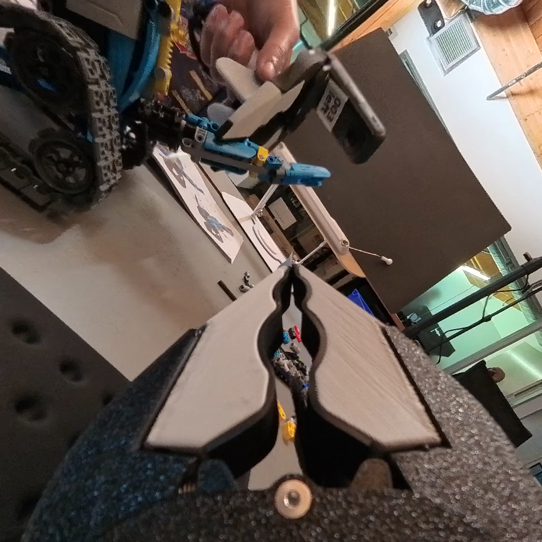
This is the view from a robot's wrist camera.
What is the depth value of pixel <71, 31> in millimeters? roughly 172 mm
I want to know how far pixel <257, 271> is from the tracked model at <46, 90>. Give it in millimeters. roughly 350 mm
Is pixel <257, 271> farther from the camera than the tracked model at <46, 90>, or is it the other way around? pixel <257, 271>
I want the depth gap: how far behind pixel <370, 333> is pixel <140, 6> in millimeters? roughly 105 mm
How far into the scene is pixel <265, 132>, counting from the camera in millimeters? roughly 308 mm
